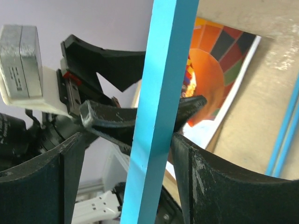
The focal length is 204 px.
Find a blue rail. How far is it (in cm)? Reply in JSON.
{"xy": [162, 70], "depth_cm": 12.0}
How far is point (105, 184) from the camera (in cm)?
90.7
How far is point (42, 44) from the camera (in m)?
0.538
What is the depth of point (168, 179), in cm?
58.8
